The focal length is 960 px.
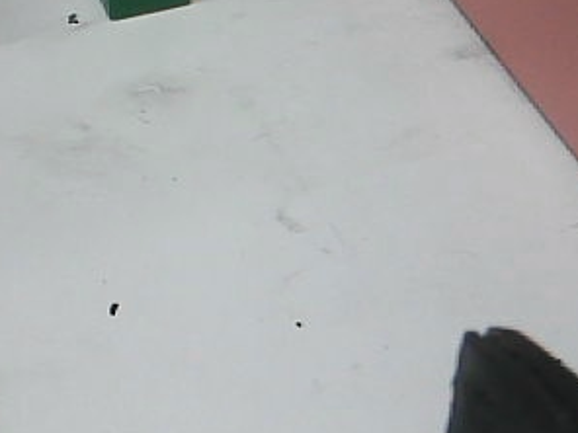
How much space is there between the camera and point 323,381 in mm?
404

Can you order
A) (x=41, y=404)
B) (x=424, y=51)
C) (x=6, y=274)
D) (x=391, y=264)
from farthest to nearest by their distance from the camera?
(x=424, y=51) > (x=391, y=264) > (x=6, y=274) > (x=41, y=404)

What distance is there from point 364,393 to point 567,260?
123 millimetres

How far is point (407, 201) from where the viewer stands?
466 millimetres

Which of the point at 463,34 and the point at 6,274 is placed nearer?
the point at 6,274

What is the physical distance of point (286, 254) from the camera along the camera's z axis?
440 millimetres

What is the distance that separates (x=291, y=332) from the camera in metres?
0.416

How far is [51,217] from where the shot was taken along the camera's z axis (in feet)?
1.434

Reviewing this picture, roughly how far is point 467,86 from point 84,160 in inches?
8.12

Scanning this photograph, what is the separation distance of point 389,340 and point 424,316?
0.021 metres

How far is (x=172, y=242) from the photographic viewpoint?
17.20 inches

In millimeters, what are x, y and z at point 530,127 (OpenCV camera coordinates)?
(124, -46, 502)

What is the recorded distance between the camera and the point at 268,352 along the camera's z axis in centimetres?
40.9

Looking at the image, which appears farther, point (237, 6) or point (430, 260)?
point (237, 6)

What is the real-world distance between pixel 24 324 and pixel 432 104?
237mm

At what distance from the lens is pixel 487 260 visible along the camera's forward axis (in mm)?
451

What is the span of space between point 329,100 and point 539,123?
0.109m

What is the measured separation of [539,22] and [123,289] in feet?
0.792

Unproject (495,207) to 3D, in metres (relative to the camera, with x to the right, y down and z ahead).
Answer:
(0.099, -0.005, 0.469)

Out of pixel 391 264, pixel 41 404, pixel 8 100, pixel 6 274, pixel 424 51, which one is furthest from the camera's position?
pixel 424 51

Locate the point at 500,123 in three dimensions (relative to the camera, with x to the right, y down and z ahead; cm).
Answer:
(10.9, -4.8, 50.1)

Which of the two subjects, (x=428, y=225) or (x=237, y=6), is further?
(x=237, y=6)

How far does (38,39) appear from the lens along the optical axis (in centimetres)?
50.2
